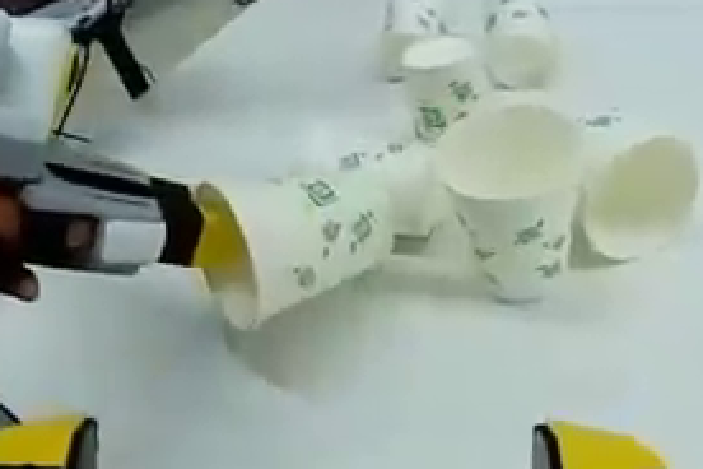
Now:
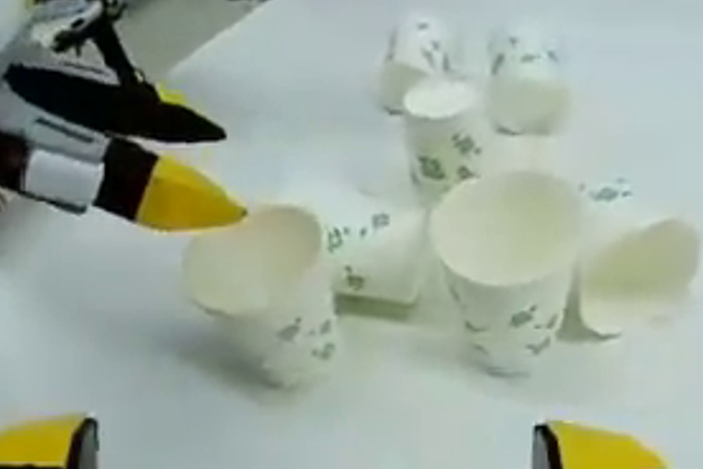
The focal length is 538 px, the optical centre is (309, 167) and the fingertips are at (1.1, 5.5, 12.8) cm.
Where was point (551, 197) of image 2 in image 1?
[548, 125]
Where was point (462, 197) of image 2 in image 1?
[462, 130]
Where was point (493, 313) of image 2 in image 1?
[501, 233]
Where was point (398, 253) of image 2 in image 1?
[406, 192]
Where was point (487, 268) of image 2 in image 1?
[492, 187]
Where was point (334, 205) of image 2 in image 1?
[342, 162]
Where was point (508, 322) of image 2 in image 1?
[516, 240]
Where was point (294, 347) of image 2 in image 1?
[310, 291]
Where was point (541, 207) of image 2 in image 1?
[539, 133]
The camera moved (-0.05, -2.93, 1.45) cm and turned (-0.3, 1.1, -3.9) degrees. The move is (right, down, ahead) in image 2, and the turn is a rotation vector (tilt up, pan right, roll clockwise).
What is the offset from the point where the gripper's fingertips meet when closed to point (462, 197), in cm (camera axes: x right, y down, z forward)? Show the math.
In image 1: (462, 130)
Lens distortion: small
With the camera's turn undone = (462, 130) rotated by (0.3, -1.1, 3.9) degrees = (453, 137)
Disparity in y = 137 - 197 = -60 px
Pixels from centre = 137 - 167 = -30 px
Depth = (focal length * move down - pixels from centre * move ahead) / disparity = (538 * (-2.93) - (-30) * 1.45) / (-60) = (-1576.34 - (-43.5)) / (-60) = -1532.84 / (-60) = 25.5 cm
Right of the camera ≈ 7.4 cm
Down from the camera ≈ 1.5 cm
From the fingertips = (right, down, depth) - fingertips = (7.4, 1.5, 25.5) - (1.1, 5.5, 12.8) = (6.3, -4.0, 12.7) cm
Between the fingers? no
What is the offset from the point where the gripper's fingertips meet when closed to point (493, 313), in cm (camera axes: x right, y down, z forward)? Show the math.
In image 1: (501, 233)
Lens distortion: too large to triangulate
Depth by eye ≈ 21.9 cm
Right of the camera ≈ 8.0 cm
Down from the camera ≈ 6.4 cm
From the fingertips = (right, down, depth) - fingertips = (8.0, 6.4, 21.9) - (1.1, 5.5, 12.8) = (6.9, 0.9, 9.1) cm
Between the fingers? no
